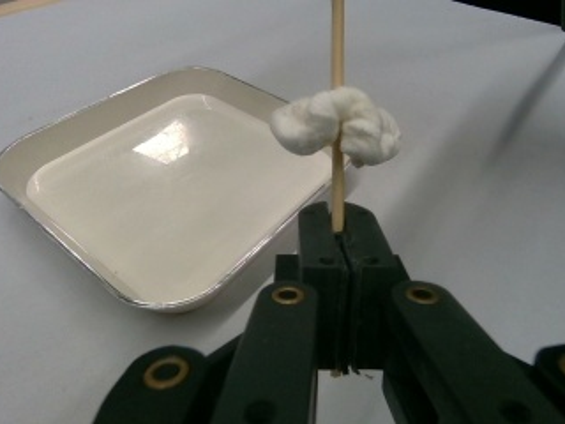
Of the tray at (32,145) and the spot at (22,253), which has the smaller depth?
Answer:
spot at (22,253)
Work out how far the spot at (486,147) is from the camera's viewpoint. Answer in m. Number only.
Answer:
0.249
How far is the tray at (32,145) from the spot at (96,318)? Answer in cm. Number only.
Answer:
11.5
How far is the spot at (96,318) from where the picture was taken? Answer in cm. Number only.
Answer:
16.3
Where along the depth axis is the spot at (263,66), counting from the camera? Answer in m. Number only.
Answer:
0.315
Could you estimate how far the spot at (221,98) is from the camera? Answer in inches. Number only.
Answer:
10.7
